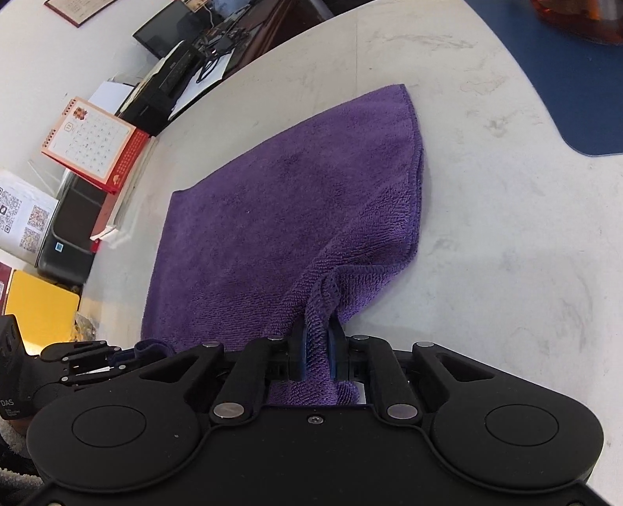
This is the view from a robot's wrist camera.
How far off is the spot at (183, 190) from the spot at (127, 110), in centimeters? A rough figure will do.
66

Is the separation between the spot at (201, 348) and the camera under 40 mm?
no

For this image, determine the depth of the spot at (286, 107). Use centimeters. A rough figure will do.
32

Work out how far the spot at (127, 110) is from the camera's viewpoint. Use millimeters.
725

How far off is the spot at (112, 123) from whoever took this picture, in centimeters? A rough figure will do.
55

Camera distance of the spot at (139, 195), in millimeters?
553

